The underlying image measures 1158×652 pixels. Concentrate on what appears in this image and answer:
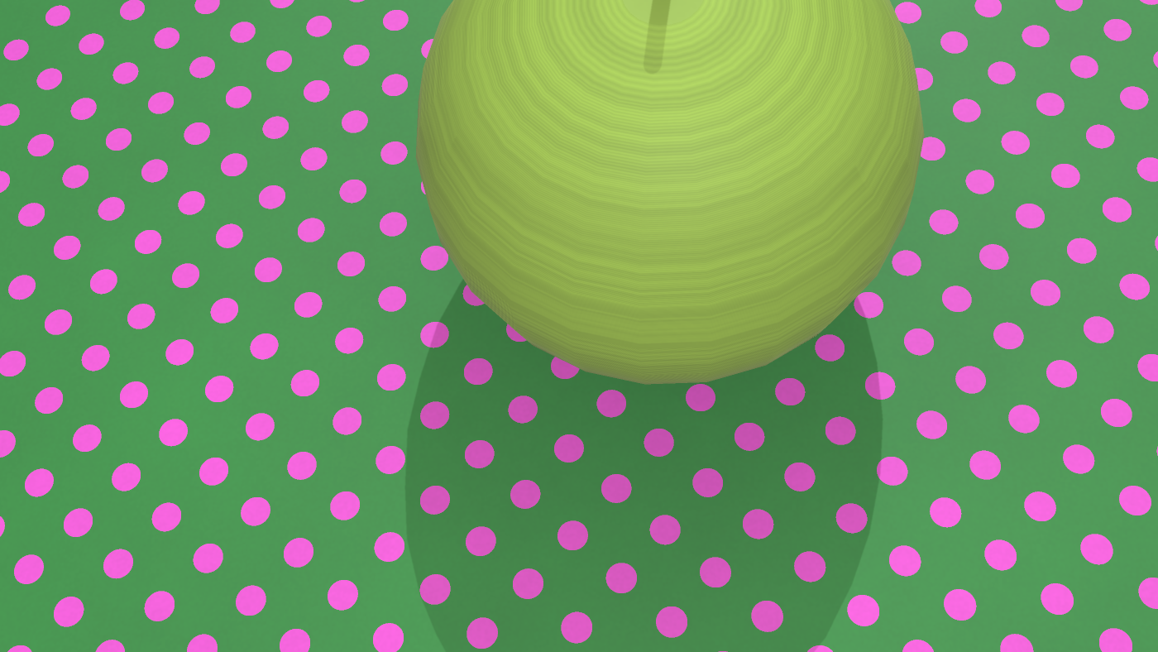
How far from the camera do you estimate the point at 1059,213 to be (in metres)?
0.266

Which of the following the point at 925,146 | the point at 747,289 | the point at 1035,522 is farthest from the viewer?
the point at 925,146

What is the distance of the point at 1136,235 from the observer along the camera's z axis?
0.263 m

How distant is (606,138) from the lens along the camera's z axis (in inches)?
7.78

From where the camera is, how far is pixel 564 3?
20.3cm

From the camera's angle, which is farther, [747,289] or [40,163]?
[40,163]

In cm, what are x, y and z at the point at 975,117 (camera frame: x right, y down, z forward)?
(7.6, -4.0, 27.6)

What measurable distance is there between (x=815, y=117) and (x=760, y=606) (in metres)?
0.085

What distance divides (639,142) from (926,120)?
0.326 feet

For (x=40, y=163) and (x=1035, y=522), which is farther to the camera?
(x=40, y=163)

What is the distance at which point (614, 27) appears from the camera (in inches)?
7.87

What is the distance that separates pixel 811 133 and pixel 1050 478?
0.277 ft

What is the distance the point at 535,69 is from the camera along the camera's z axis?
20.2 centimetres

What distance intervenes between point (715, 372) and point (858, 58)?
0.052 m

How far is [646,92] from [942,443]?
0.091m

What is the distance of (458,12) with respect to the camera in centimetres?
21.8

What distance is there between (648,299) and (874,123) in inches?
1.61

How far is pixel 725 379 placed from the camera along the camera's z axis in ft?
0.842

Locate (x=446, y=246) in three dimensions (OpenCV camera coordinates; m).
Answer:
(-0.021, -0.013, 0.230)

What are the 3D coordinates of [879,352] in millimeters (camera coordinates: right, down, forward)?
(53, 5, 257)

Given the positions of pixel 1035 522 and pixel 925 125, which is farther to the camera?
pixel 925 125

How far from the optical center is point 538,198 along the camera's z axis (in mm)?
203

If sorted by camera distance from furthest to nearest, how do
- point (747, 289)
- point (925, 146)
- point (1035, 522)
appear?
point (925, 146) → point (1035, 522) → point (747, 289)
